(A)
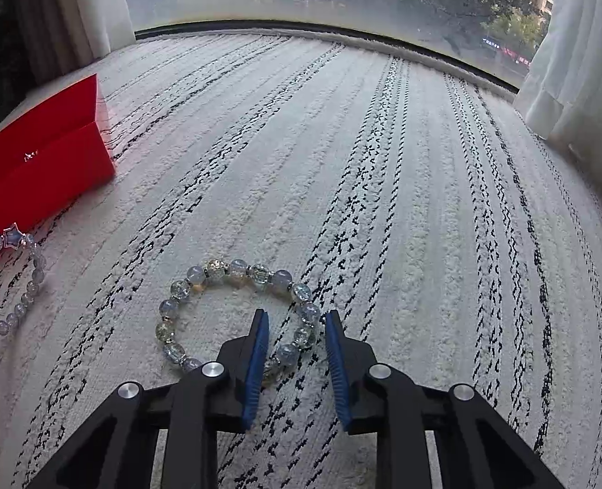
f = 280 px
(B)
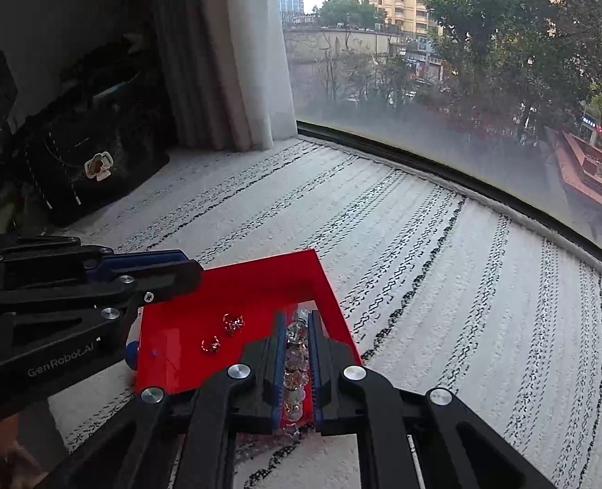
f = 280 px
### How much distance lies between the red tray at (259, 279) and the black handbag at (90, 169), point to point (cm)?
40.0 centimeters.

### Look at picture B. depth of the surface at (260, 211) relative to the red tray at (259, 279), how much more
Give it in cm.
14.2 centimeters.

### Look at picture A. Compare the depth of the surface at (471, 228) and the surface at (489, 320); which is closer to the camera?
The surface at (489, 320).

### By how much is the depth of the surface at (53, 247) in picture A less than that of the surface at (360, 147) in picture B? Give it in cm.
47.4 centimeters.

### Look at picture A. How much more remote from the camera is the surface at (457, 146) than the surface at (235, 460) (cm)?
14.7 centimeters.

